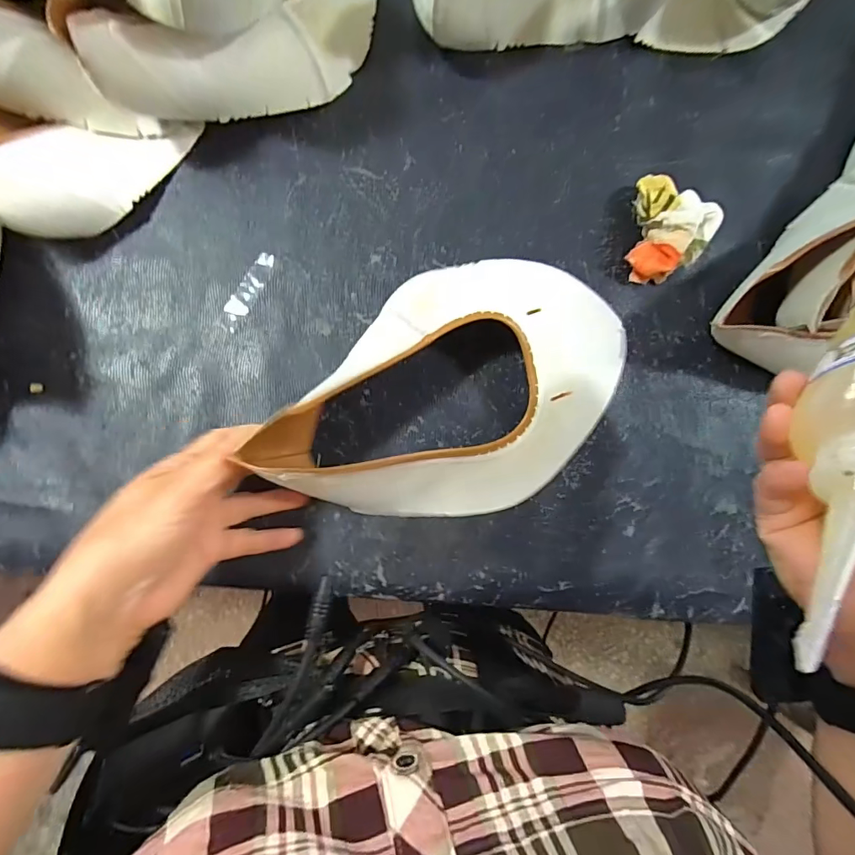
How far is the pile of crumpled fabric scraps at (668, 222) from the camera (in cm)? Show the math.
Opposite edges: (659, 174), (659, 283)
True size ≈ 7.4 cm
Apparent size = 283 - 174 = 109 px
Focal length ≈ 470 px
Depth = focal length * true size / apparent size = 470 * 7.4 / 109 = 31.9 cm
